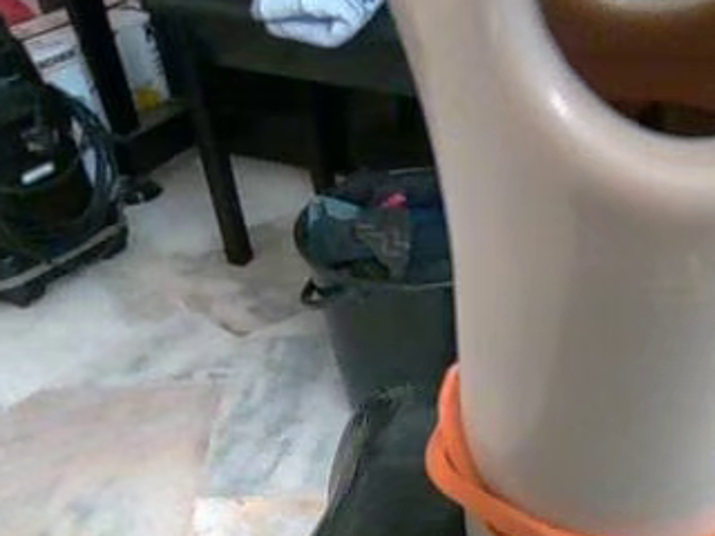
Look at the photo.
Input: The spot at pixel (188, 523) and the spot at pixel (412, 530): which of them is farther from the lens? Format: JSON
Output: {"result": "spot at pixel (188, 523)"}
Input: For this photo, is the spot at pixel (170, 405) or the spot at pixel (396, 266) closer to the camera? Format: JSON
Output: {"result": "spot at pixel (396, 266)"}
Input: how far the spot at pixel (412, 530) from the spot at pixel (394, 249)
Report lengths in cm. Format: JSON
Output: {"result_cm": 95.9}
